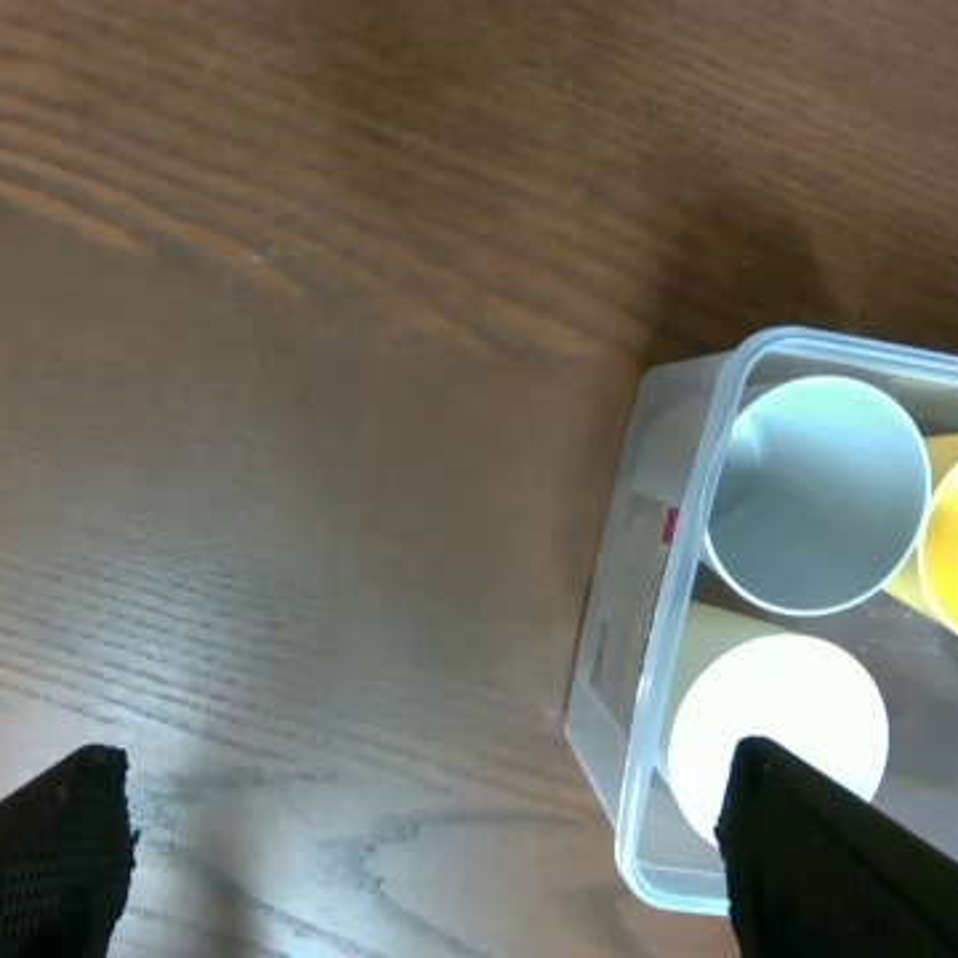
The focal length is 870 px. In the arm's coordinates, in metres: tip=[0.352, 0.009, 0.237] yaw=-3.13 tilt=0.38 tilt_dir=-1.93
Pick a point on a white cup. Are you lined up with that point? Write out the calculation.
White cup: at (818, 509)
Going straight down, the gripper lands at: (314, 497)
Error right in the image ≈ 0.180 m
Error up in the image ≈ 0.002 m
Image right, in the arm's axes = (cos(yaw), sin(yaw)) = (cos(-3.13), sin(-3.13)) = (-1.000, -0.012)
Image up, in the arm's axes = (-sin(yaw), cos(yaw)) = (0.012, -1.000)
Move = error right × image right + error up × image up = 0.180 × (-1.000, -0.012) + 0.002 × (0.012, -1.000) = (-0.180, -0.004) m
New position = tip + move = (0.352, 0.009) + (-0.180, -0.004) = (0.172, 0.005) m
Length of the move = √((-0.180)² + (-0.004)²) = 0.180 m
Lined up (within 0.02 m)? 0.180 ≥ 0.02, so no
